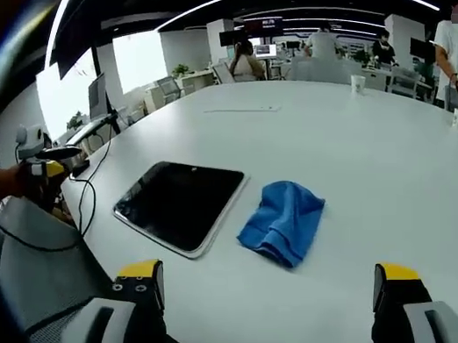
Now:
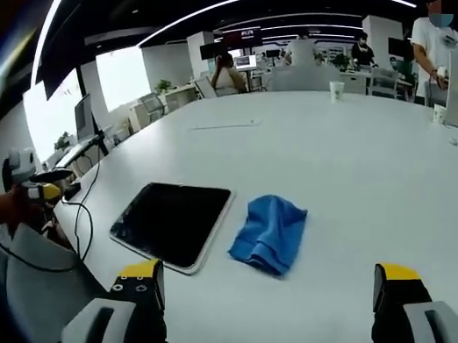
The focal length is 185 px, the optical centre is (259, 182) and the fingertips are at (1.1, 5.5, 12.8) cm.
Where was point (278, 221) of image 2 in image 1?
[294, 209]
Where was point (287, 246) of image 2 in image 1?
[301, 236]
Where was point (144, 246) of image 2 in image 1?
[148, 226]
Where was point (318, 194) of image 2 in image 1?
[336, 184]
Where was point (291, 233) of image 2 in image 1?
[307, 223]
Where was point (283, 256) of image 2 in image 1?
[297, 247]
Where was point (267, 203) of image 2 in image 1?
[282, 189]
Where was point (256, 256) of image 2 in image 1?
[267, 245]
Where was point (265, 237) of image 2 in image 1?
[279, 225]
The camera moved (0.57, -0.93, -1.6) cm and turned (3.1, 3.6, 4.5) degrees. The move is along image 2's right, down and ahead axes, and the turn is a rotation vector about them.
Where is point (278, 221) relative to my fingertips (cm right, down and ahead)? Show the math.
Same point in image 1: (294, 209)
Lens distortion: small
Corrected for the turn = (294, 209) rotated by (-3.1, -3.6, -4.5) degrees = (285, 217)
Disparity in x = 285 − 278 = 7 px, too small to triangulate
Estimated depth ≈ 22.7 cm
Right of the camera ≈ 2.3 cm
Down from the camera ≈ 5.0 cm
From the fingertips = (right, down, depth) − fingertips = (2.3, 5.0, 22.7) − (1.1, 5.5, 12.8) = (1.2, -0.5, 9.9) cm
Would the fingertips close on that exact spot? no
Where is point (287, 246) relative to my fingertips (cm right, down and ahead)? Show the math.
Same point in image 1: (301, 236)
Lens distortion: small
Corrected for the turn = (301, 236) rotated by (-3.1, -3.6, -4.5) degrees = (294, 243)
Disparity in x = 294 − 287 = 7 px, too small to triangulate
Estimated depth ≈ 21.1 cm
Right of the camera ≈ 3.3 cm
Down from the camera ≈ 7.8 cm
From the fingertips = (right, down, depth) − fingertips = (3.3, 7.8, 21.1) − (1.1, 5.5, 12.8) = (2.2, 2.3, 8.3) cm
Would the fingertips close on that exact spot? no
